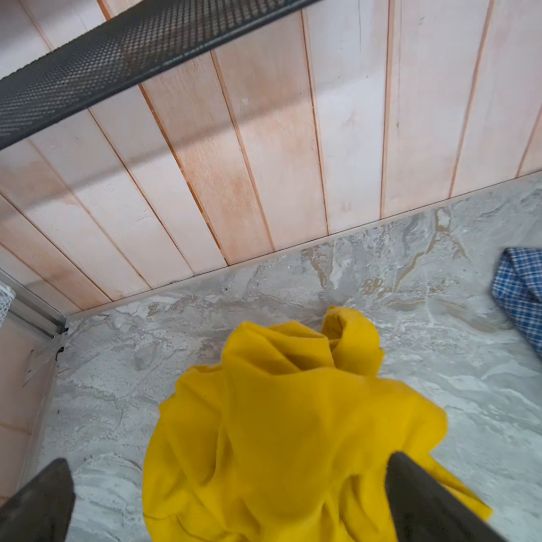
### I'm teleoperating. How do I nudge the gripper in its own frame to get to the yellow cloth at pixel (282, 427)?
Right 0.031 m, down 0.052 m and forward 0.062 m

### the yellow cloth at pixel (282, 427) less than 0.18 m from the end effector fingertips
Yes

